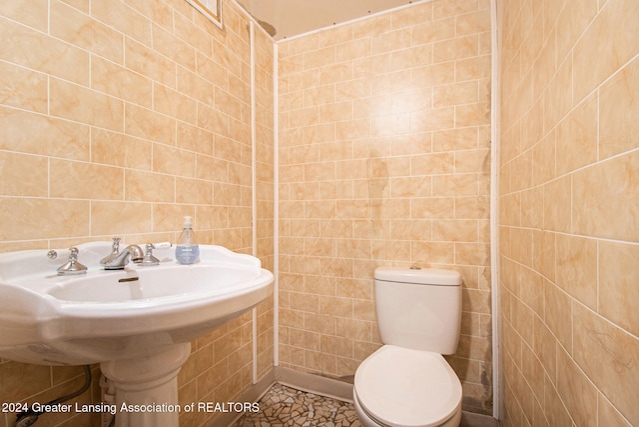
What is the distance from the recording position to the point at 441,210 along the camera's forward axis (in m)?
1.49

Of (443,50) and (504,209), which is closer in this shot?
(504,209)

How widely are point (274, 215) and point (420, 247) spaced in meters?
0.95

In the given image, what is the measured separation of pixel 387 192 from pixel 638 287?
1220 millimetres

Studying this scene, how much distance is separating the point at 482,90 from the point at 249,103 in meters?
1.29

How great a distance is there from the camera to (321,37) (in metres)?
1.75

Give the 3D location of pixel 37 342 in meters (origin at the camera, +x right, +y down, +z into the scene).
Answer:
(-0.49, 0.22, 0.48)

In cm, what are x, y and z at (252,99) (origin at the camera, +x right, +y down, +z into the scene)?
(-41, -69, 166)

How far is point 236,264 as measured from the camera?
3.52 ft

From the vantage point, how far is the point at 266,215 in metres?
1.78

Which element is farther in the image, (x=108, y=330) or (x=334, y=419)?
(x=334, y=419)

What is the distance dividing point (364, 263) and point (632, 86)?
133 centimetres

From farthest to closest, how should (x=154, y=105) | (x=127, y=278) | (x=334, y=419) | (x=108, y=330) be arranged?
1. (x=334, y=419)
2. (x=154, y=105)
3. (x=127, y=278)
4. (x=108, y=330)

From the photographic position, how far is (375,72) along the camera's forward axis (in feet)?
5.33

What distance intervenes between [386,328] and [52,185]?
4.73 feet

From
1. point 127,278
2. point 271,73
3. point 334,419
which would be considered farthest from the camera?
point 271,73

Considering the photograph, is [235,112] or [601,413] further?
[235,112]

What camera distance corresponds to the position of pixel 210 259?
1137 mm

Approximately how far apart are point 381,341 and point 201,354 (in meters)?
0.93

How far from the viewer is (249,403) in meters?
1.56

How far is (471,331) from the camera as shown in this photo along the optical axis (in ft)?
4.71

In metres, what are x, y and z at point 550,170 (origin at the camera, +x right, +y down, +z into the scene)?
(0.62, -0.12, 0.74)

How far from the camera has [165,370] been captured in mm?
712
